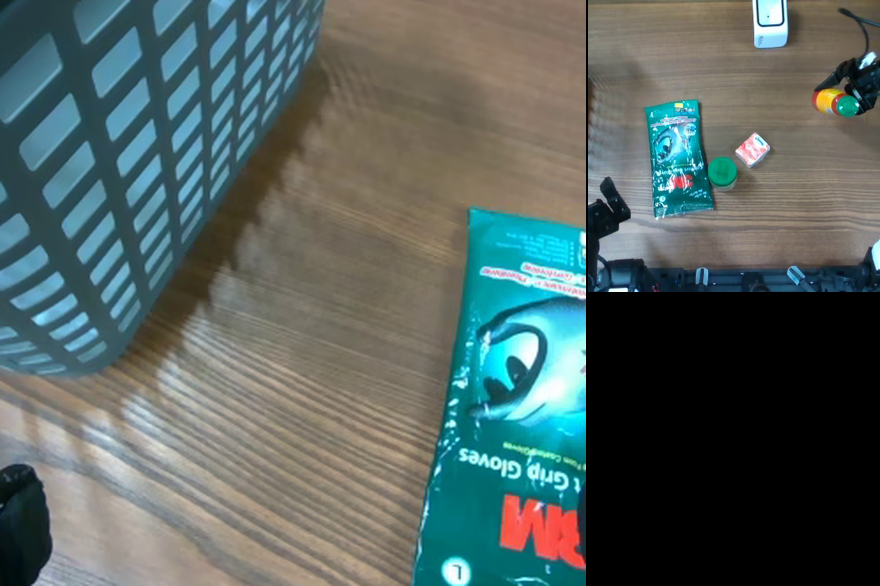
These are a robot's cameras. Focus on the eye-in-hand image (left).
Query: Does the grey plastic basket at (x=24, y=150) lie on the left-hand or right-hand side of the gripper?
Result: left
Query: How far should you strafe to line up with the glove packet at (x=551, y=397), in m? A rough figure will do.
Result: 0.14 m right
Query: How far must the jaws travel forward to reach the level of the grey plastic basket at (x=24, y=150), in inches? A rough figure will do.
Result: around 4 in
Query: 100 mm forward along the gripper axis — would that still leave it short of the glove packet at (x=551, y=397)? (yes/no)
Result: yes
